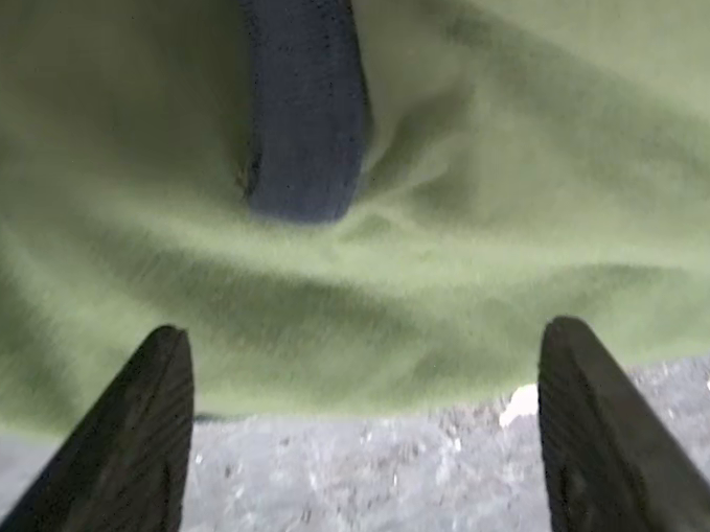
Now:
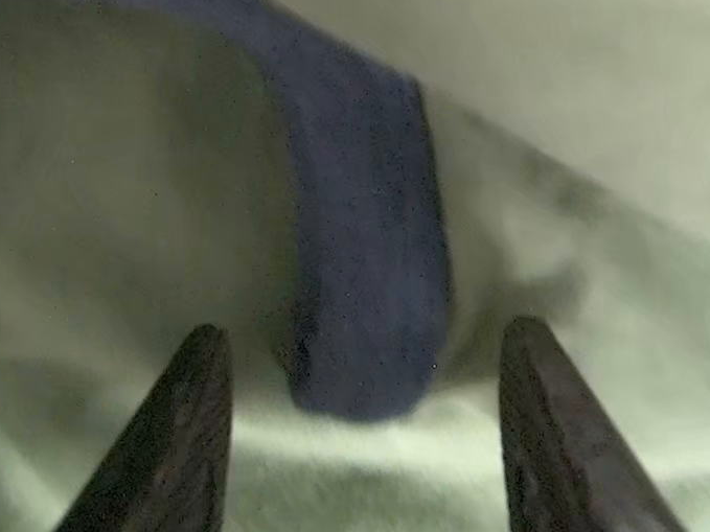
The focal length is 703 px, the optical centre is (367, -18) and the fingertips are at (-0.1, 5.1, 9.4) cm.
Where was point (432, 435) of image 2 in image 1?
[367, 244]
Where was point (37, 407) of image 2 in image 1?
[43, 214]
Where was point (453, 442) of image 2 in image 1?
[385, 251]
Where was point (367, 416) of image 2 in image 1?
[310, 224]
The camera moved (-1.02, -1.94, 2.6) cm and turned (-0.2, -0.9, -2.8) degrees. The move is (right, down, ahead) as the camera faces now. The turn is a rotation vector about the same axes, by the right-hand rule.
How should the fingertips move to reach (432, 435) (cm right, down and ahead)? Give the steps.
Match in image 1: (367, 244)
Lens distortion: small
Without the rotation = (367, 244) rotated by (0.2, 0.9, 2.8) degrees = (365, 241)
Parallax in y = 241 - 435 = -194 px
Pixels from centre = 241 - (-18) = 259 px
Depth = (focal length * move down - pixels from centre * move ahead) / parallax = (703 * (-1.94) - 259 * 2.6) / (-194) = (-1363.82 - 673.4) / (-194) = -2037.22 / (-194) = 10.5 cm
Right of the camera: about 1.0 cm
Down from the camera: about 6.3 cm
Offset = (right, down, depth) - fingertips = (1.0, 6.3, 10.5) - (-0.1, 5.1, 9.4) = (1.1, 1.2, 1.1) cm
Between the fingers? maybe
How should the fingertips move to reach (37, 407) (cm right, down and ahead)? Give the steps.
Match in image 1: (43, 214)
Lens distortion: small
Without the rotation = (43, 214) rotated by (0.2, 0.9, 2.8) degrees = (46, 194)
Parallax in y = 194 - 407 = -213 px
Pixels from centre = 194 - (-18) = 212 px
Depth = (focal length * move down - pixels from centre * move ahead) / parallax = (703 * (-1.94) - 212 * 2.6) / (-213) = (-1363.82 - 551.2) / (-213) = -1915.02 / (-213) = 9.0 cm
Right of the camera: about -4.2 cm
Down from the camera: about 5.1 cm
Offset = (right, down, depth) - fingertips = (-4.2, 5.1, 9.0) - (-0.1, 5.1, 9.4) = (-4.1, 0.0, -0.4) cm
Between the fingers? maybe
